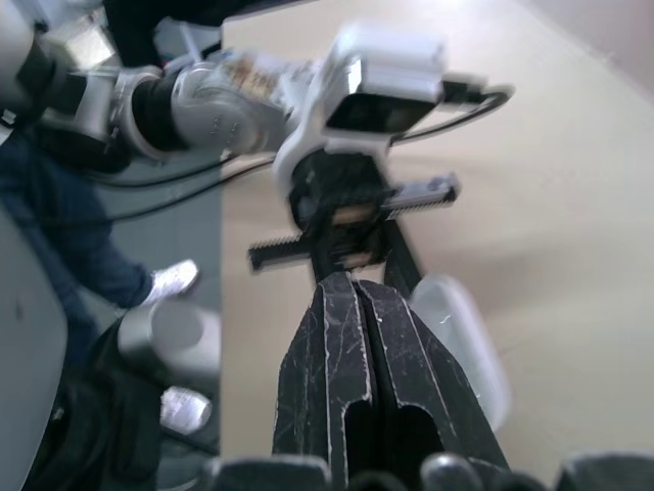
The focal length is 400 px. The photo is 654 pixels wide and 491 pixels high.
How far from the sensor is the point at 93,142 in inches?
10.85

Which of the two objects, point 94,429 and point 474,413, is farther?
point 94,429

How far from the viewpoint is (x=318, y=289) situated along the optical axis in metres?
0.081

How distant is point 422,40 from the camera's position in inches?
5.87

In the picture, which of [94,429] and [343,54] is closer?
[343,54]

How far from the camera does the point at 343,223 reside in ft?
0.624

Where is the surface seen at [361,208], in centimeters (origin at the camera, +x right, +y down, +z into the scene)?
(1.5, -1.8, 18.5)

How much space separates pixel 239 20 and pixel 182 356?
47.2 cm

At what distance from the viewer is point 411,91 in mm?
153

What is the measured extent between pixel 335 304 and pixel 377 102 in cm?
10.8

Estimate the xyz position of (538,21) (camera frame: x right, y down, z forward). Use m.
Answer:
(0.221, -0.238, 0.417)

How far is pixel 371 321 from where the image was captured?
7.3cm

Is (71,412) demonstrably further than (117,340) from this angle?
No

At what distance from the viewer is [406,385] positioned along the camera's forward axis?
6.1cm

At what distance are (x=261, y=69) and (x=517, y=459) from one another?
0.866ft

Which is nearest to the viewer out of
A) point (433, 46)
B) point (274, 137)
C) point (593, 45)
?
point (433, 46)

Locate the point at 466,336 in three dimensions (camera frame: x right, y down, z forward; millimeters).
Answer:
(43, 28, 125)

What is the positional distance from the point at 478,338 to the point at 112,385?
1.101 feet

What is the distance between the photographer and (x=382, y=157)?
19.8 cm

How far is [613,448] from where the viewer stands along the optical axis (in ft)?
0.606

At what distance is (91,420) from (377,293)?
13.14 inches

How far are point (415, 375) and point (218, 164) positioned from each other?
36.9 centimetres

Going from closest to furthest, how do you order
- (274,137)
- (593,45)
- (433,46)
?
1. (433,46)
2. (274,137)
3. (593,45)
